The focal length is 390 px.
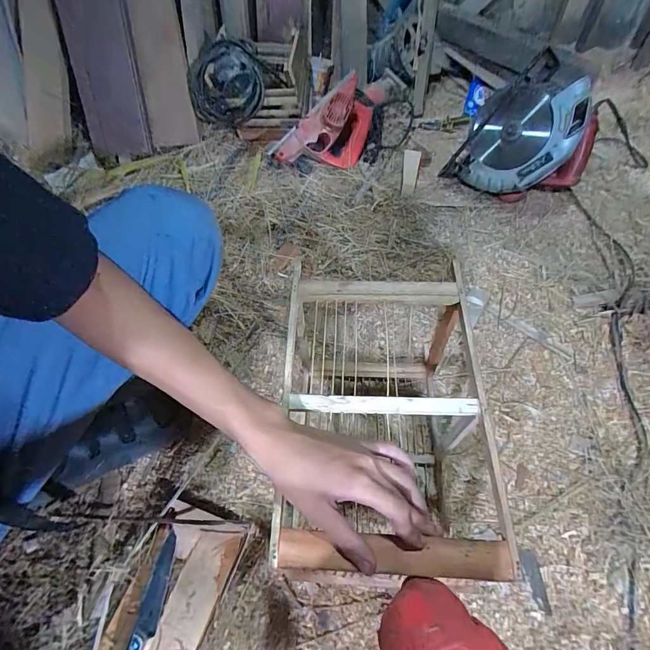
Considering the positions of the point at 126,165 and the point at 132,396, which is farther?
the point at 126,165

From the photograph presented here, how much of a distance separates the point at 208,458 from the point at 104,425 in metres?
0.153

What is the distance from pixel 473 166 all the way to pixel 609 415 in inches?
20.96

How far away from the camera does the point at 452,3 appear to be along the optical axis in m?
1.143

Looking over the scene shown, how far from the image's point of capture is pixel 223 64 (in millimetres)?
828

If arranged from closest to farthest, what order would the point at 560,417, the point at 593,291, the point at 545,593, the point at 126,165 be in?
the point at 545,593, the point at 560,417, the point at 593,291, the point at 126,165

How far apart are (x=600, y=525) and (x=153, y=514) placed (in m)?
0.617

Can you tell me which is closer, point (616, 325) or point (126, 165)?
point (616, 325)

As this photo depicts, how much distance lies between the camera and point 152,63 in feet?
3.306

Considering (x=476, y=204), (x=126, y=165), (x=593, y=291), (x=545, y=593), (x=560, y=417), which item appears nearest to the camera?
(x=545, y=593)

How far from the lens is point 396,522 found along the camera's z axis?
0.316m

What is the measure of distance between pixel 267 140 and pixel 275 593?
0.954m

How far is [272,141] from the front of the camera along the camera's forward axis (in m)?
0.979

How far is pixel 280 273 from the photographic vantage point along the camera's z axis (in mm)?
770

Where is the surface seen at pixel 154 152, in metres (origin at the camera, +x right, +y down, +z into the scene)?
(-0.430, -0.433, 0.972)

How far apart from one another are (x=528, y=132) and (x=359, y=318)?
51.8 centimetres

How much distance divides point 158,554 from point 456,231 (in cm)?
76.8

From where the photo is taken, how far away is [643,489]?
0.545m

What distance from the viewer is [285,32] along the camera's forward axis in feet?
3.323

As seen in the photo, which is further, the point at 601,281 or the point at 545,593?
the point at 601,281

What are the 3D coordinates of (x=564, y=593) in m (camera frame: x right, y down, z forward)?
(0.303, 0.339, 0.487)

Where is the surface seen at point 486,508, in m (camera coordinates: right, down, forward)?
(0.228, 0.259, 0.545)

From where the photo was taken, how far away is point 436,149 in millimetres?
1005
